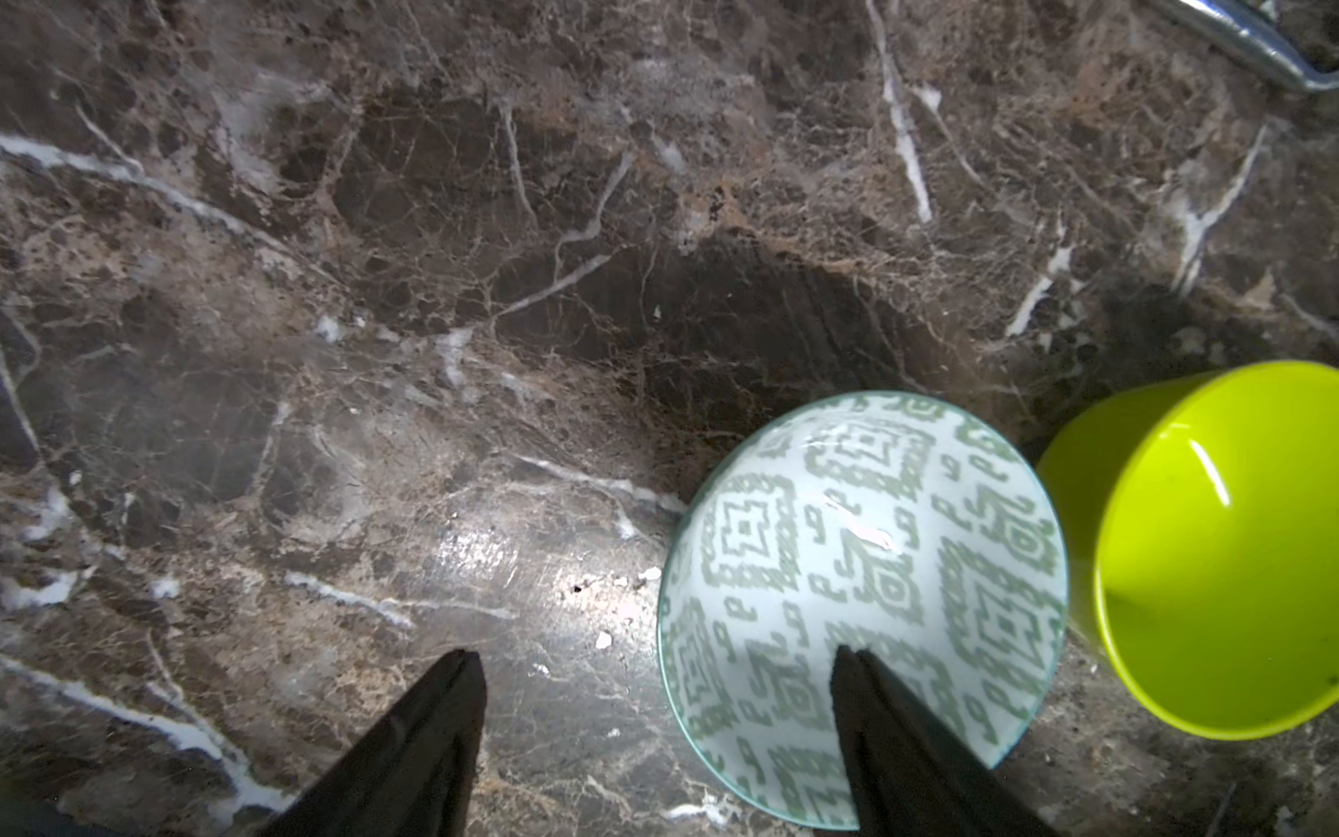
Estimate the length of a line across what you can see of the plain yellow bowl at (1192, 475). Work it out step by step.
Real size ≈ 10.3 cm
Edges: (1188, 378), (1188, 732)
Size in pixels = 732 − 378 = 354 px
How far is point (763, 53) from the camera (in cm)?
16.7
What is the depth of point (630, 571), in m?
0.180
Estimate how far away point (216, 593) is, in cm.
16.8
